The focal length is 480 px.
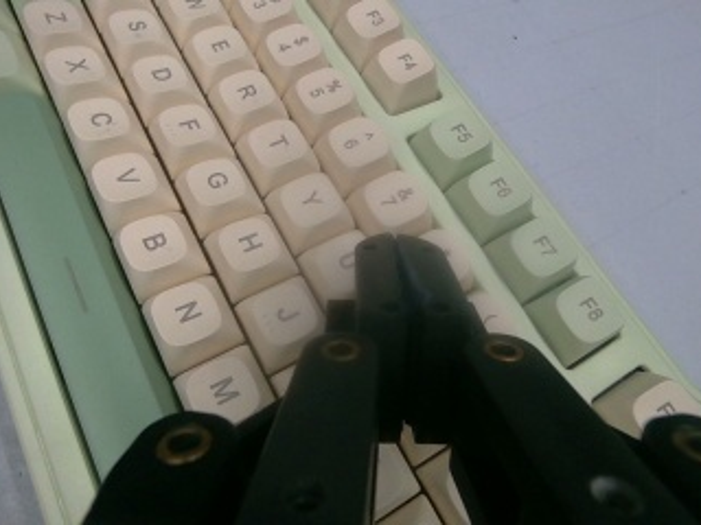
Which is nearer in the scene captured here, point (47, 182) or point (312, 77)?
point (47, 182)

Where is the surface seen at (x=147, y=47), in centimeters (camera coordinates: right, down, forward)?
(-5.6, -6.0, 13.2)

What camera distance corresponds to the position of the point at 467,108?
14.3cm

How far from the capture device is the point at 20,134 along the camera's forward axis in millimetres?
116

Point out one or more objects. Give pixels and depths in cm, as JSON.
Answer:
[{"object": "keyboard", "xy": [165, 165], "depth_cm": 12.3}]

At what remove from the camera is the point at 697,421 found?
0.061 metres

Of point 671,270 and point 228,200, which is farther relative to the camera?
point 671,270

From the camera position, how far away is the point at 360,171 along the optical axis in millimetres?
124

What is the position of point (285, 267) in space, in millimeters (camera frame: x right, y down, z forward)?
(-15, 1, 113)

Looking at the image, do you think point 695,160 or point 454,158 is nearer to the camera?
point 454,158

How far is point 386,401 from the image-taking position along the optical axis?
80 mm

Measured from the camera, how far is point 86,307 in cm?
10.1

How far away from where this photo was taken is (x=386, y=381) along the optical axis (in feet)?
0.262

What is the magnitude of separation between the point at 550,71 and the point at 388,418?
0.193m

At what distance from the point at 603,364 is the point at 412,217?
0.198 ft

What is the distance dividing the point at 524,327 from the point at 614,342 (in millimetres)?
26

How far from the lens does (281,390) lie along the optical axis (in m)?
0.102

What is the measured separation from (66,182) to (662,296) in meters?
0.192
